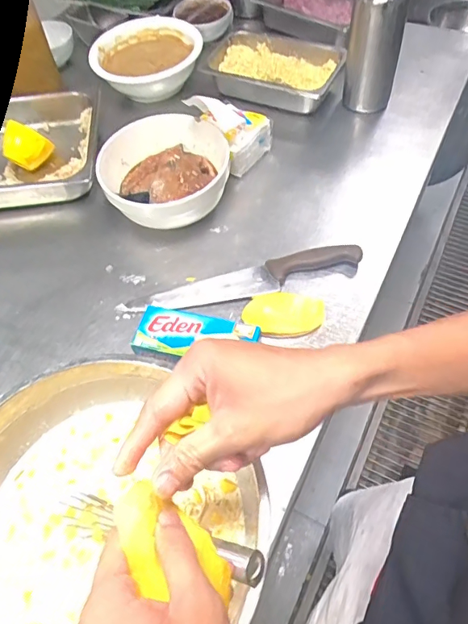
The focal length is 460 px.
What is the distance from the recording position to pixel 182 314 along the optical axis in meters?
0.593

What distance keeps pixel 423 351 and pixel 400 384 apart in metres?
0.027

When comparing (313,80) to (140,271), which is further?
(313,80)

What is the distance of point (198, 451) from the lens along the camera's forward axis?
0.908 ft

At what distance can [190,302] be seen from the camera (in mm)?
670

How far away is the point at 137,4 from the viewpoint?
1.017 metres

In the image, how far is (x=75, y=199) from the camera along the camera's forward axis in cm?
79.8

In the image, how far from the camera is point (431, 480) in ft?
1.066

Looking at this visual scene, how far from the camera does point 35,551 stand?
0.445 m

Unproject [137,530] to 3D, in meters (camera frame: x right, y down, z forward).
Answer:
(-0.059, 0.133, 0.278)

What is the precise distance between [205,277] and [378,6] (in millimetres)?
505

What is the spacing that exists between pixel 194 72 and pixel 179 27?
137 millimetres

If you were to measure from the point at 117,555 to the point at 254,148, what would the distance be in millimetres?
675

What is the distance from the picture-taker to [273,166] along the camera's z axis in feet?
2.606

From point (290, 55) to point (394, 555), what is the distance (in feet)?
2.916

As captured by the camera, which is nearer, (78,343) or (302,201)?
(78,343)

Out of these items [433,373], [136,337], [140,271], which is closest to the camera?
[433,373]

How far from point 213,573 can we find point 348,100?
0.843 meters

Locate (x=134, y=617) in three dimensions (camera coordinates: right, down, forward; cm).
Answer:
(-5.0, 15.3, 22.9)

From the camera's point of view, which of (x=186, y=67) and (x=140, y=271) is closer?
(x=140, y=271)

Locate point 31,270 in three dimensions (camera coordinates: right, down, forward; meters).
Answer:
(-0.316, -0.065, 0.713)

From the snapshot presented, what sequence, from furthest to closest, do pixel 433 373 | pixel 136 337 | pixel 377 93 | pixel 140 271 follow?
pixel 377 93 > pixel 140 271 > pixel 136 337 > pixel 433 373

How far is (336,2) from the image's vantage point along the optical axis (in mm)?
989
